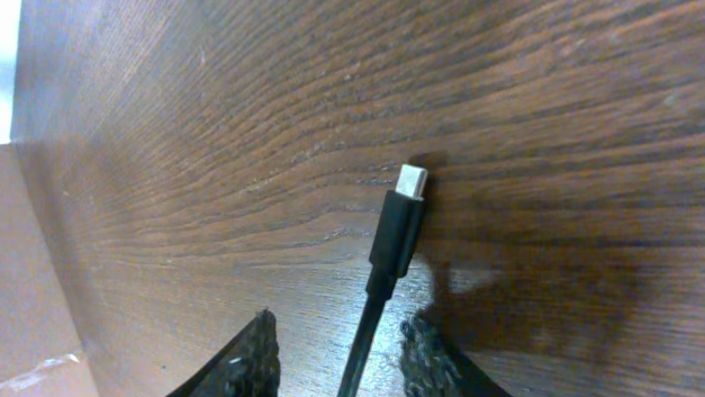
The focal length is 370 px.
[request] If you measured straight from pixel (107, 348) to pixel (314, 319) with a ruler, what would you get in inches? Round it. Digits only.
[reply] 19
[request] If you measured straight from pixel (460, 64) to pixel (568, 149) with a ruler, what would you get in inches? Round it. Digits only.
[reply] 1
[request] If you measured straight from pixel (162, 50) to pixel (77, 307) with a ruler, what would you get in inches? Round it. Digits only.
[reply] 24
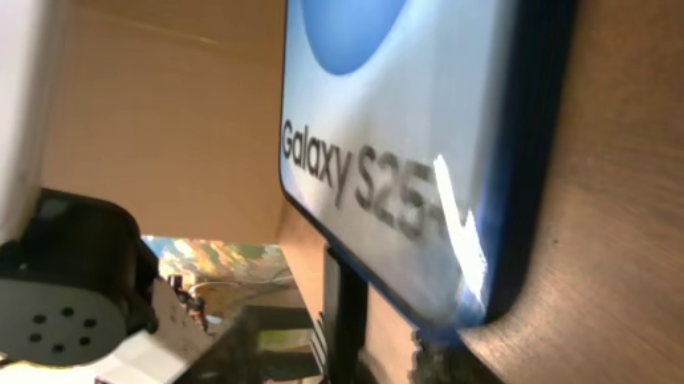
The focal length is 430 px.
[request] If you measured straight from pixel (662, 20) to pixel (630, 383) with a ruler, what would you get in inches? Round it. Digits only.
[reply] 8
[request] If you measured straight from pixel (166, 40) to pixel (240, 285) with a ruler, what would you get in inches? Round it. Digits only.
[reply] 82
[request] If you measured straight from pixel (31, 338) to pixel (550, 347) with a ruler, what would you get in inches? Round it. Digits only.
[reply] 13
